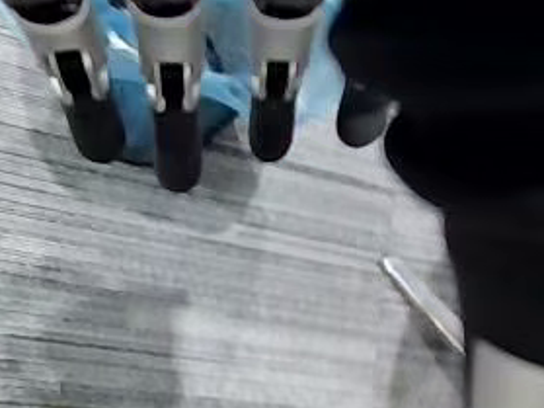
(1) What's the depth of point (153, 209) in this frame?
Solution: 595 mm.
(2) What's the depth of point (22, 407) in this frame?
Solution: 507 mm.
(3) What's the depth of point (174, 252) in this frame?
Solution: 595 mm.
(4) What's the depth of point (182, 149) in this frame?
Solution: 190 mm.
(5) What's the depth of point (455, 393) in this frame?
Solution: 706 mm.
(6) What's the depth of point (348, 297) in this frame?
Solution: 671 mm.
